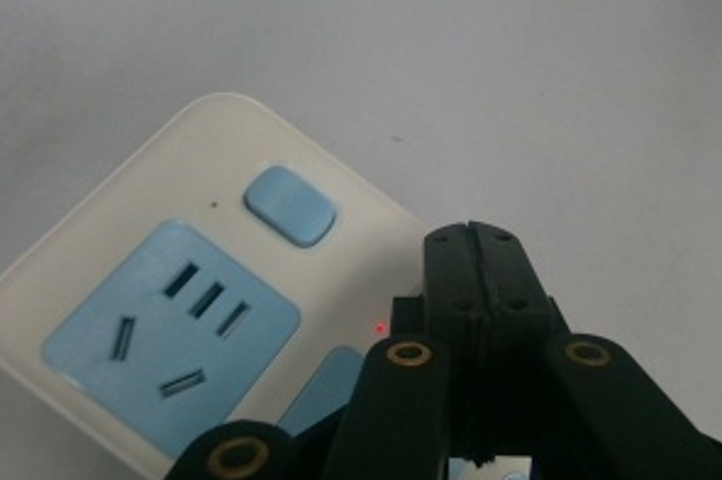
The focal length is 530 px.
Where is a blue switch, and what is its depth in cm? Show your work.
Location: (291, 205)
Endpoints: (254, 178), (326, 232)
Size in the image = √((326 − 254)² + (232 − 178)²) = 90 px
Real size ≈ 1.9 cm
Distance = focal length × real size ÷ size in the image = 530 × 1.9 ÷ 90 = 11.2 cm
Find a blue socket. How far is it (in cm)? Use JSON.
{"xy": [169, 337], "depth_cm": 10.0}
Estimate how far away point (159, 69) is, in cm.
14.7
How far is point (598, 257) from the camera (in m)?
0.158
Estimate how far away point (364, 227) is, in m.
0.115
